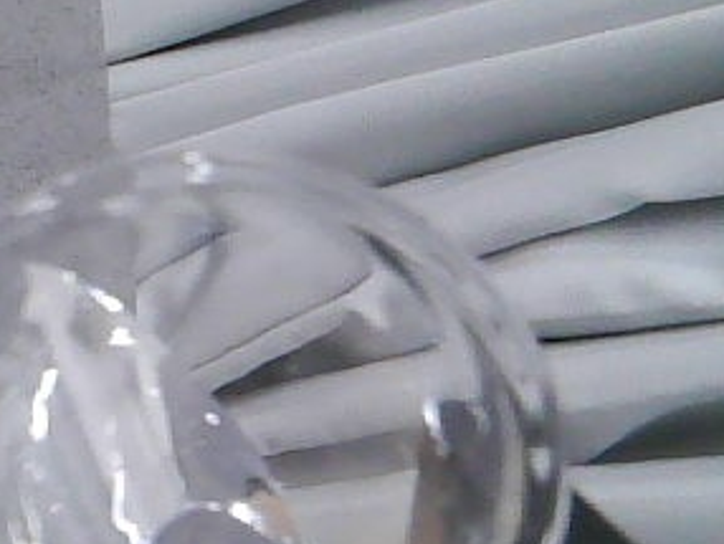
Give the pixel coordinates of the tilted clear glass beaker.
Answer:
(216,469)

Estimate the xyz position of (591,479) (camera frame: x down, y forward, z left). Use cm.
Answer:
(8.6, 54.8, -9.5)

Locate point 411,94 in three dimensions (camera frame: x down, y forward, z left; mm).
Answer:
(-83, 581, -23)

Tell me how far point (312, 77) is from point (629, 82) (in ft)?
0.485

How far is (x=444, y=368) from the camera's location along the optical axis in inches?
4.59

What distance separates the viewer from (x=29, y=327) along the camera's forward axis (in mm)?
107

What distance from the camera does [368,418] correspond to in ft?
0.383

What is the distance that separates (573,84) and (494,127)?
0.041 m

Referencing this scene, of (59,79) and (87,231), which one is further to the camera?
(59,79)

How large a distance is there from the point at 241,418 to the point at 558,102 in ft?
1.558

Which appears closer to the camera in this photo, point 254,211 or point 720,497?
point 254,211

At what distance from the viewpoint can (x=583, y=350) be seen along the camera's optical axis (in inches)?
21.48

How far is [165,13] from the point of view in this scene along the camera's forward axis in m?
0.642

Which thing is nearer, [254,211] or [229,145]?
[254,211]

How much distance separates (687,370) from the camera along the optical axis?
531mm

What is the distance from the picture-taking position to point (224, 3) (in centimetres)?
63.7

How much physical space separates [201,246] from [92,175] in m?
0.012

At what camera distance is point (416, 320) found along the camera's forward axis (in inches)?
4.80
